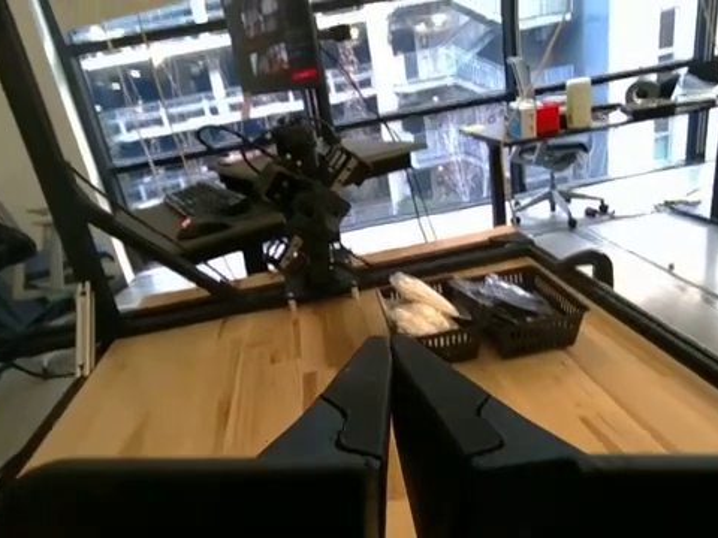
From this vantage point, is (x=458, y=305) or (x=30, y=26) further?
(x=30, y=26)

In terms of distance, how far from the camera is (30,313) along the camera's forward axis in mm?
2619

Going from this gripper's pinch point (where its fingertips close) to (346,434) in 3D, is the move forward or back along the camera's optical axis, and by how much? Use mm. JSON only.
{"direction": "back", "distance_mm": 47}

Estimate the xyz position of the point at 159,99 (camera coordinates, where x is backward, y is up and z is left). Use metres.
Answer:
(-3.364, 1.190, 1.399)

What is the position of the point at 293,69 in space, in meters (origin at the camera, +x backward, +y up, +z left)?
(-1.285, 0.530, 0.173)

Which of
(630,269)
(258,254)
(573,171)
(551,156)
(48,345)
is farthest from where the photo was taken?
(573,171)

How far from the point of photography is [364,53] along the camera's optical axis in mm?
3532

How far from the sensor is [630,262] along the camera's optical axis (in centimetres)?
274.5

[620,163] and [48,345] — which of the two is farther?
[620,163]

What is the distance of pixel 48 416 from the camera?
0.618 m

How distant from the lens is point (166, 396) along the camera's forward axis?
0.615m

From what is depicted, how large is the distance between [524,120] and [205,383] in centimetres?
221.6

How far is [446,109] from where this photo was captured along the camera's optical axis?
3.629 metres

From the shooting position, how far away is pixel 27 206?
118.22 inches

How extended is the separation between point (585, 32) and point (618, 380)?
3.870m

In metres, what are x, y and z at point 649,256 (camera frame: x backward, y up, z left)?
(-2.755, 0.072, -1.641)

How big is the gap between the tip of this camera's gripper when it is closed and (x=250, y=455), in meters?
0.436

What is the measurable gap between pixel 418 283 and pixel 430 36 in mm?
3382

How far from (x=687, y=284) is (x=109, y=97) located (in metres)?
3.687

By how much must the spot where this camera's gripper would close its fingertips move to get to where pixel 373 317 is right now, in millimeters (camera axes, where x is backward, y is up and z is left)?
(-628, -55, -13)

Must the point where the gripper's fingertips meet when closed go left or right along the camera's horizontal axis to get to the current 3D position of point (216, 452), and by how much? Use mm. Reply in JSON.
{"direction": "left", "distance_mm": 158}

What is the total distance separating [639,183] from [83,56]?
13.806 ft

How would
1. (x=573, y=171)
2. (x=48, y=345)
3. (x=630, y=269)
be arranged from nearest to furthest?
(x=48, y=345), (x=630, y=269), (x=573, y=171)

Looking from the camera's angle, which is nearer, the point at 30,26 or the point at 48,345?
the point at 48,345

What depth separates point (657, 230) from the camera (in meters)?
3.091

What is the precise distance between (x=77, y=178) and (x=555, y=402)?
2.373 ft

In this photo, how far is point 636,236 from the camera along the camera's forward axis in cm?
303.9
